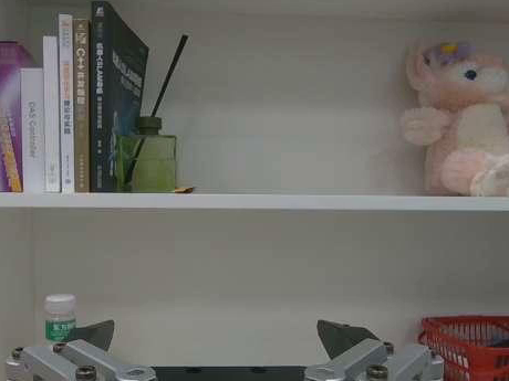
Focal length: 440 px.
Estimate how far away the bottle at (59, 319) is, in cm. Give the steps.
Actual size: about 3.8 cm
Edge pixels: (45, 319), (74, 319)
Size in pixels = 74 - 45 = 29 px
Depth = focal length * actual size / size in pixels = 440 * 3.8 / 29 = 57.7 cm
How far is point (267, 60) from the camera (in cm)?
78.2
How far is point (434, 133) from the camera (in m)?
0.70
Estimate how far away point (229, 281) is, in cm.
81.0
